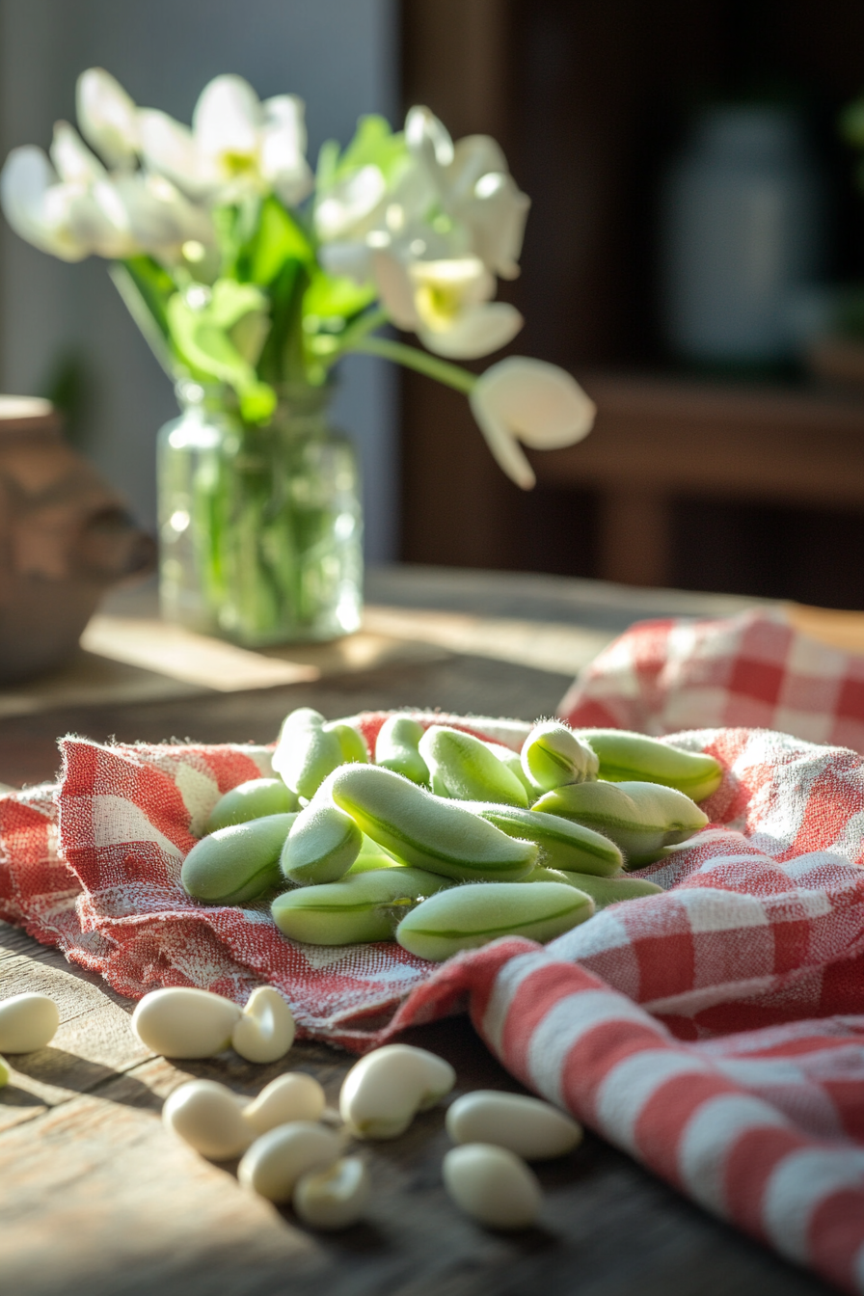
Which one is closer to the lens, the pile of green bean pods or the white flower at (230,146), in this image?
the pile of green bean pods
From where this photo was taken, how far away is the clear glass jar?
134.2 centimetres
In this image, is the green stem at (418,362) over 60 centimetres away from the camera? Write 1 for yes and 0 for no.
1
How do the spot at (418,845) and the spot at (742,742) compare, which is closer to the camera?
the spot at (418,845)
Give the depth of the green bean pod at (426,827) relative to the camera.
83.9 centimetres
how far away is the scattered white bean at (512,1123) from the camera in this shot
74.6 centimetres
